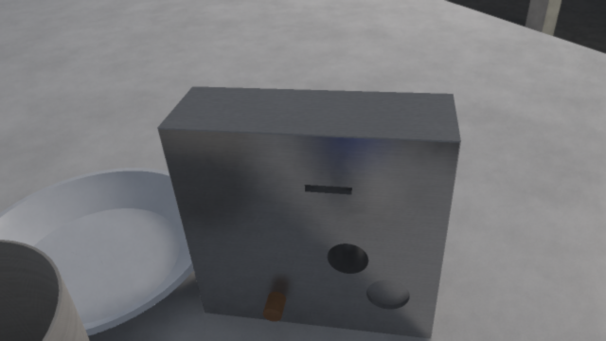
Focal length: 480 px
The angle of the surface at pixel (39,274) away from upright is 1 deg.
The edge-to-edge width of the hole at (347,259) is 22mm.
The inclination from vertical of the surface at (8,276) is 1 deg.
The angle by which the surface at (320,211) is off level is 90 deg.
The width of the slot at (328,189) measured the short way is 4mm.
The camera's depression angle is 34 deg.
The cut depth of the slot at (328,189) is 3mm.
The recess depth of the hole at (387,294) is 3mm.
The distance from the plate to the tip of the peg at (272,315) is 13mm.
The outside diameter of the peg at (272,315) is 11mm.
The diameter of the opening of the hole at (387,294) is 24mm.
